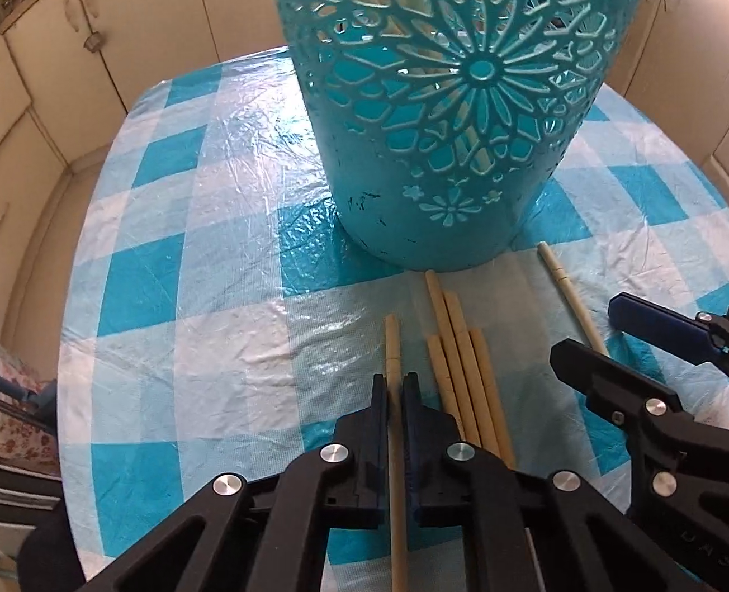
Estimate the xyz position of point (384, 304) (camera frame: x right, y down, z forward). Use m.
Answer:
(0.009, 0.004, 0.146)

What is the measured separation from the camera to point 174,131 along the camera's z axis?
0.731 feet

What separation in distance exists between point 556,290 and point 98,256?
26.2 cm

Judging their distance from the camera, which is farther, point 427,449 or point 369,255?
point 369,255

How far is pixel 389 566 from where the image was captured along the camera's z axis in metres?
0.094

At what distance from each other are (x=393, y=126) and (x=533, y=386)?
109 millimetres

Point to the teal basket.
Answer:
(446, 119)

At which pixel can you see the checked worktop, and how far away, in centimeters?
(178, 292), 15.4 centimeters

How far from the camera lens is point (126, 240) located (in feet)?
0.567

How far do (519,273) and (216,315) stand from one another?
14.1 cm

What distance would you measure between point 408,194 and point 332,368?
0.072 m

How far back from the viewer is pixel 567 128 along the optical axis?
0.083 m

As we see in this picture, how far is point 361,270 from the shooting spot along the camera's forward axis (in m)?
0.155

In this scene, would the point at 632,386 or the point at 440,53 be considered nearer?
the point at 440,53

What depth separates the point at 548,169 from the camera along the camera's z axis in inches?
4.06

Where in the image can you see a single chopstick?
(395,465)

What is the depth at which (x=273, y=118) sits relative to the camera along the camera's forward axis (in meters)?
0.219

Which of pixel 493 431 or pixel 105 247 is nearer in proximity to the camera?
pixel 493 431

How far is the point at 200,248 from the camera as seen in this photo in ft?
0.545

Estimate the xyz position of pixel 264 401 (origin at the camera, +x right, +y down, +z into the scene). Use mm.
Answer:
(-40, 41, 128)
